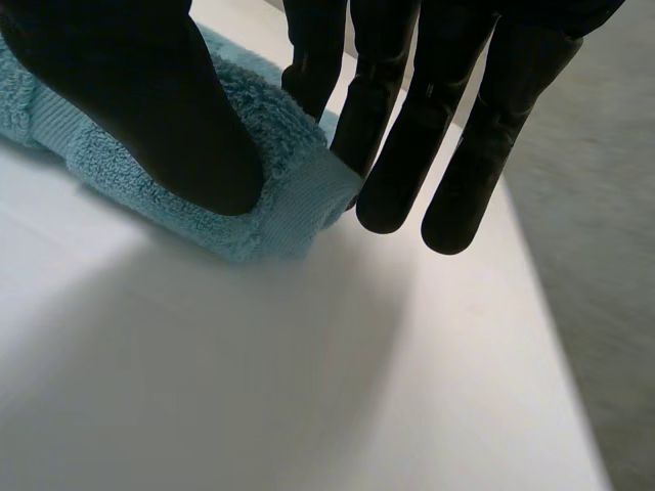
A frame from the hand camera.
Q1. Please report the distance between the lens and the point at x=282, y=395.
1: 237 millimeters 2: 118 millimeters 3: 58 millimeters
A1. 2

Q2. Which one's further back, the point at x=493, y=418 or the point at x=646, y=291?
1: the point at x=646, y=291 2: the point at x=493, y=418
A2. 1

Q3. Judge whether the point at x=524, y=203 lies more than 280 millimeters away from the camera.
1: No 2: Yes
A3. 2

Q4. The point at x=489, y=392 is how far from the camera?
1: 118 millimeters 2: 169 millimeters
A4. 2

Q5. Which is closer: the point at x=610, y=289, the point at x=151, y=360?
1: the point at x=151, y=360 2: the point at x=610, y=289
A5. 1

Q6. What is the Euclidean distance between the point at x=646, y=291 and the point at x=151, y=360?
1: 406 millimeters 2: 762 millimeters
A6. 2

Q7. Report the point-to-point distance between the point at x=489, y=392 and the point at x=493, y=418.
A7. 12 millimeters

